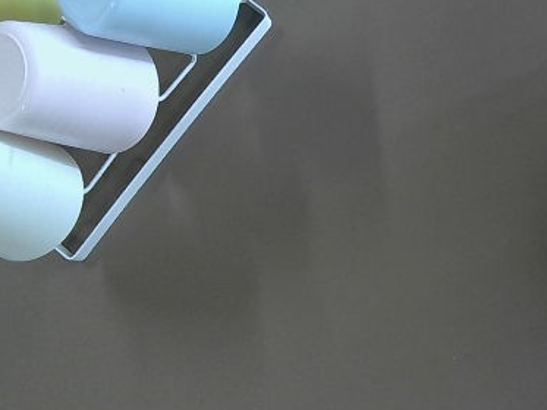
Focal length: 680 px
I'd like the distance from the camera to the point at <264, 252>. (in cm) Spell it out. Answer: forty-eight centimetres
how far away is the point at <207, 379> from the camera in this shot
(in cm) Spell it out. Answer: forty-seven centimetres
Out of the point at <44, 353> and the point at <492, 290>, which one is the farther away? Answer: the point at <44, 353>
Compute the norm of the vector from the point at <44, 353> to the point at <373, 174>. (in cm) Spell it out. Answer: twenty-seven centimetres
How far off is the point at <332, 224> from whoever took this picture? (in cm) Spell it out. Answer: forty-seven centimetres
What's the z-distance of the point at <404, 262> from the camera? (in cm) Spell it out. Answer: forty-five centimetres
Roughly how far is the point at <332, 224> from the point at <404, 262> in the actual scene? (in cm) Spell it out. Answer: six centimetres
